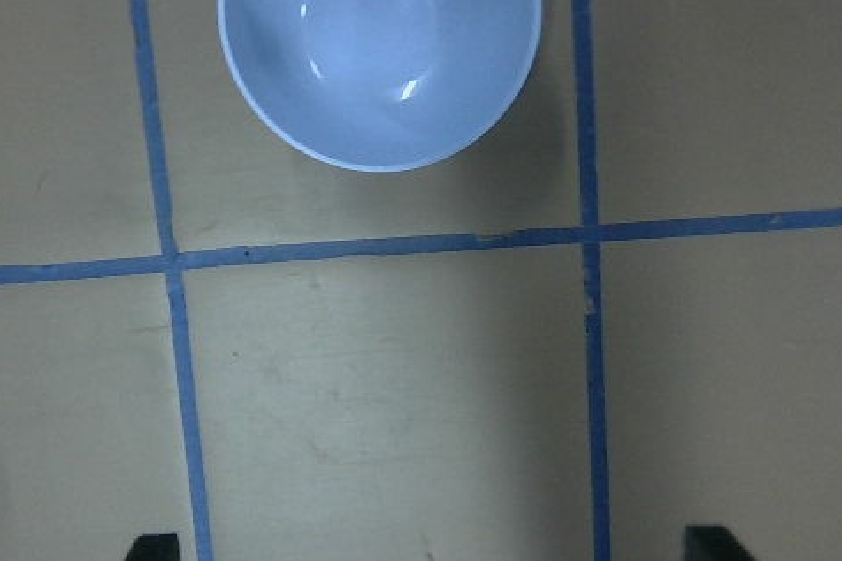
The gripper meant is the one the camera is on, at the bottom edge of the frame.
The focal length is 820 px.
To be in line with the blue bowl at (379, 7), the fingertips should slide 6 mm to the left.
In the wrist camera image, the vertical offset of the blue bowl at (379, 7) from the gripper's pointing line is 156 mm up.
